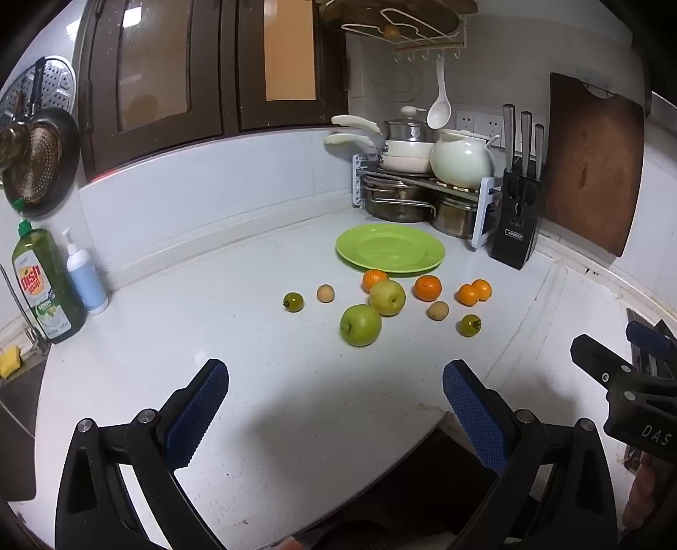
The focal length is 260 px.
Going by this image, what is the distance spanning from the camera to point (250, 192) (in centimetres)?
57.7

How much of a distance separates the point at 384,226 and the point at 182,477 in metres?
0.60

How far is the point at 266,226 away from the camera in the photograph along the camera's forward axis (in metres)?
0.63

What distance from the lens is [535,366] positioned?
257mm

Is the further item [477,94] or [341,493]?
[477,94]

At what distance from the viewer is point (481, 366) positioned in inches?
10.70

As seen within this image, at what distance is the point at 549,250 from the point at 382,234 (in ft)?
1.51

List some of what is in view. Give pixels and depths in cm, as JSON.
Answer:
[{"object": "orange", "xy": [373, 279], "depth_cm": 38.3}, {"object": "green plate", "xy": [389, 249], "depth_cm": 52.5}, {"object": "white counter", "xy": [262, 380], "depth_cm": 27.2}]

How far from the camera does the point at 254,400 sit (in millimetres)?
250

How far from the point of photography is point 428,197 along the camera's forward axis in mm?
639

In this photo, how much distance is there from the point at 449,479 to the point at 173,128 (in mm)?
775

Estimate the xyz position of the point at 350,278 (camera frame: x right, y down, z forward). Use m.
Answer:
(0.025, -0.014, 0.443)

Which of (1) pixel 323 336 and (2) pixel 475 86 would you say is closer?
(1) pixel 323 336

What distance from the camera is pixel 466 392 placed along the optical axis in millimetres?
81

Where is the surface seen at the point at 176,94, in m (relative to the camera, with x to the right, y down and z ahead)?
(-0.374, -0.451, 0.396)

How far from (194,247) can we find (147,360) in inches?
12.51

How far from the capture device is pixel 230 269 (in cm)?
48.3

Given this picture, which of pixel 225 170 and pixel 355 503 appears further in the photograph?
pixel 225 170
